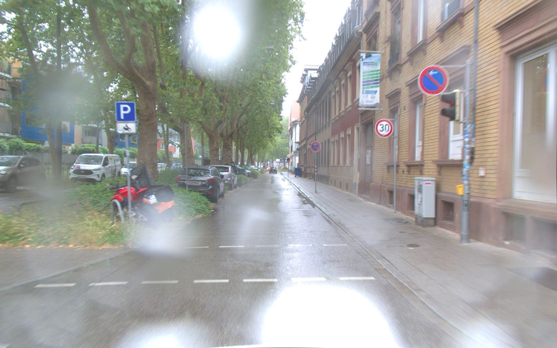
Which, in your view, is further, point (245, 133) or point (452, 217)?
point (245, 133)

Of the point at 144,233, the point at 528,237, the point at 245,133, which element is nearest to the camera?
the point at 528,237

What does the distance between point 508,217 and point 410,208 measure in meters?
6.37

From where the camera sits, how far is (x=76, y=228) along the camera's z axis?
9.86m

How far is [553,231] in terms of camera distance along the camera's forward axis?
7.36m

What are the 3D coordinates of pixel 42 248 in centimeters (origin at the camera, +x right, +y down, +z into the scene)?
(-473, 145, 921)

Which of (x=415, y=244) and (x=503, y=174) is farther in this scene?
(x=415, y=244)

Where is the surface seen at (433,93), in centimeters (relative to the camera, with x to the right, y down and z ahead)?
(312, -153, 973)

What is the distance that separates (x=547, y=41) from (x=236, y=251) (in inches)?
255

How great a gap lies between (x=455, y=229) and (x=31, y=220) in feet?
31.3

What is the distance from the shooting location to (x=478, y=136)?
384 inches

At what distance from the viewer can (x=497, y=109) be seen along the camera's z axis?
9124 millimetres

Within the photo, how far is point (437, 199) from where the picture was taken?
12.1m

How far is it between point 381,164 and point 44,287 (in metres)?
14.4

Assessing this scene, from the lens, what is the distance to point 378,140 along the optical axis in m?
19.3

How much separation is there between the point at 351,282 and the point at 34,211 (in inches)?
322

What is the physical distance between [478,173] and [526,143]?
4.57ft

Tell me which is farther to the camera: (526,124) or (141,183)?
(141,183)

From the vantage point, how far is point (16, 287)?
6.08 meters

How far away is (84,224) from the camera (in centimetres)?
989

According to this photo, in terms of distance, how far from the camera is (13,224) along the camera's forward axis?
10.0m

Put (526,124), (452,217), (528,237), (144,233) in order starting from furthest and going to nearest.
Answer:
(452,217) → (144,233) → (526,124) → (528,237)

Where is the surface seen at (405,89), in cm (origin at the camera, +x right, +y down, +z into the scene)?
(258, -165, 986)
